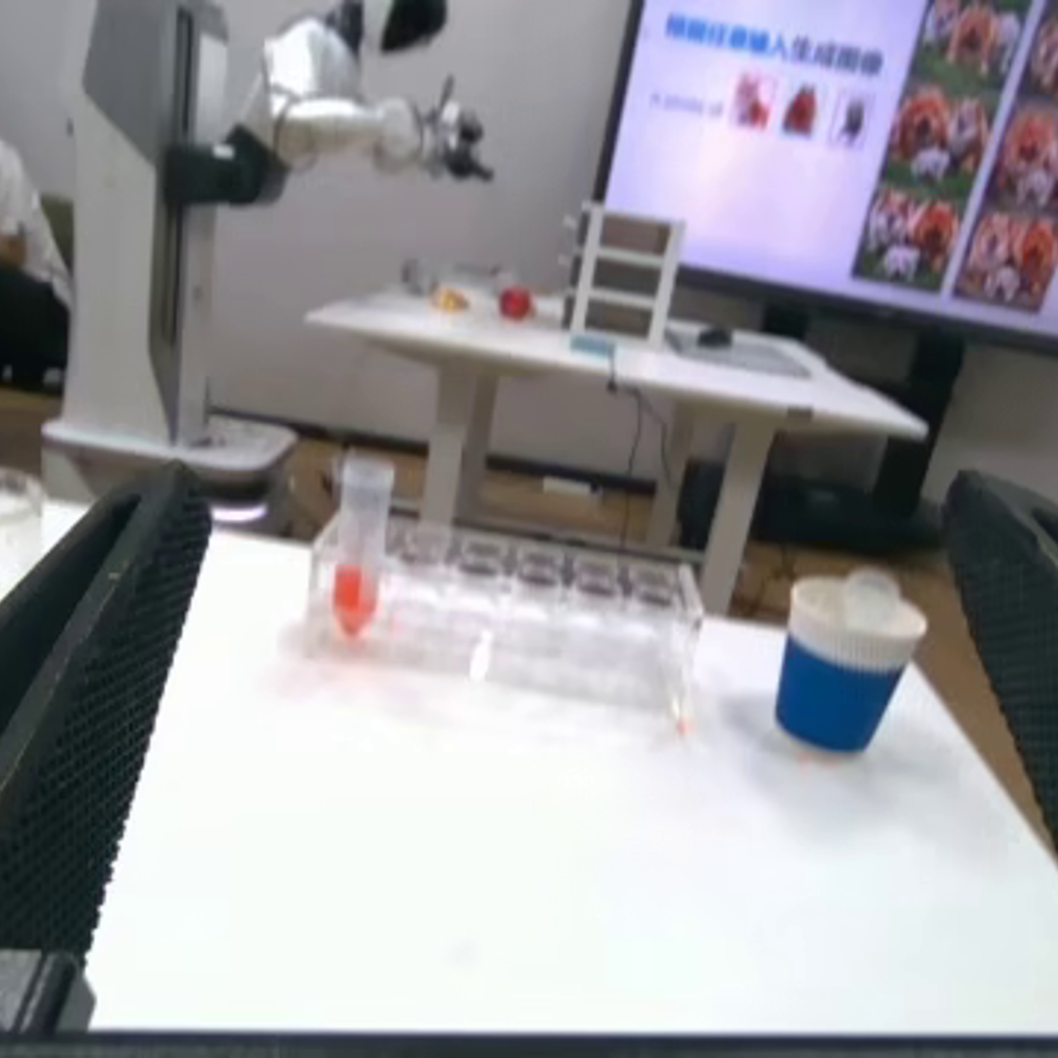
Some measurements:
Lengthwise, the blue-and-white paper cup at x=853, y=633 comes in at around 11.6 centimeters.
